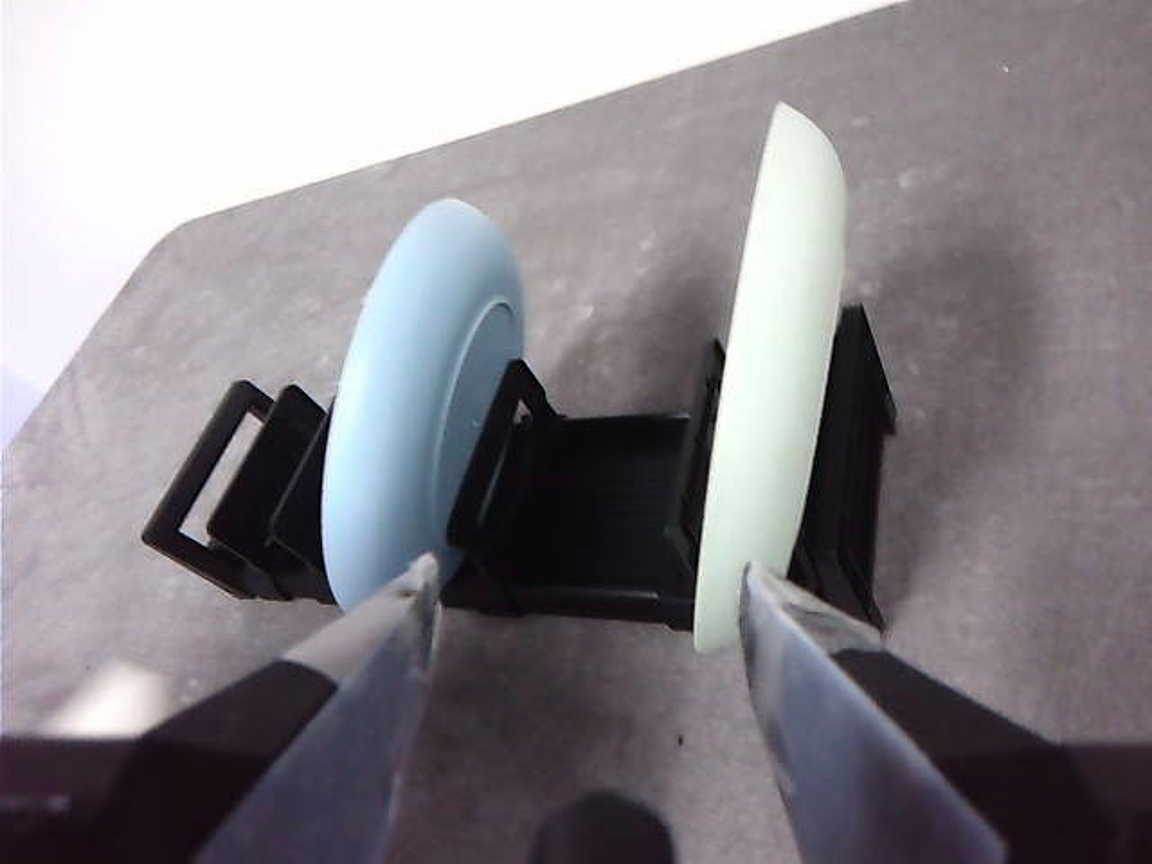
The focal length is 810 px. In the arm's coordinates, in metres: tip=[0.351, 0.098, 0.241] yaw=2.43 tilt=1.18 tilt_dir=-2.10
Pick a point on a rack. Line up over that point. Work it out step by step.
Rack: pixel (596, 503)
Where the gripper would land: below the picture
Error right in the picture ≈ -0.086 m
Error up in the picture ≈ 0.199 m
Picture right, in the arm's axes = (cos(yaw), sin(yaw)) = (cos(2.43), sin(2.43)) = (-0.757, 0.653)
Picture up, in the arm's axes = (-sin(yaw), cos(yaw)) = (-0.653, -0.757)
Move = error right × picture right + error up × picture up = -0.086 × (-0.757, 0.653) + 0.199 × (-0.653, -0.757) = (-0.065, -0.207) m
Goal = tip + move = (0.351, 0.098) + (-0.065, -0.207) = (0.286, -0.109) m
Length of the move = √((-0.065)² + (-0.207)²) = 0.217 m
Lined up before moving (within 0.02 m)? 0.217 ≥ 0.02, so no
